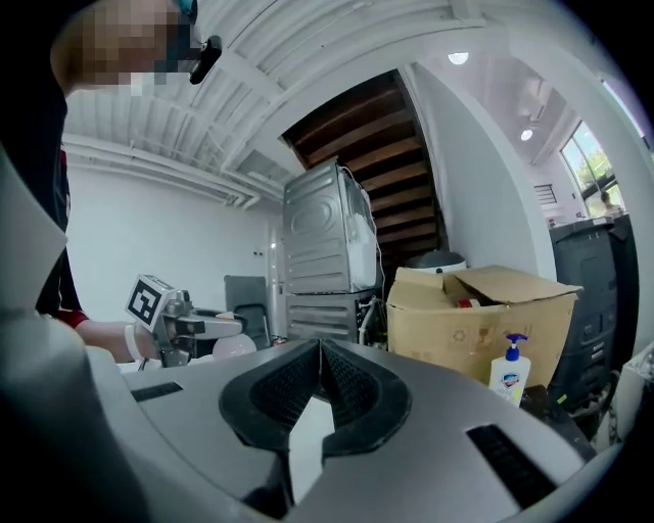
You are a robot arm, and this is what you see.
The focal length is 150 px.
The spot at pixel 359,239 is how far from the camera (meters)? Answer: 0.87 m
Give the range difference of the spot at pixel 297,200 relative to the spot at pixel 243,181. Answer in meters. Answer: -0.65 m
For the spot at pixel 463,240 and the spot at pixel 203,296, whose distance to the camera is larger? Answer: the spot at pixel 203,296
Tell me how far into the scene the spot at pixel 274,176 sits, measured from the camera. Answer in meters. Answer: 1.83 m
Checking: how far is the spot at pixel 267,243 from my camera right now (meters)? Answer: 2.49 m
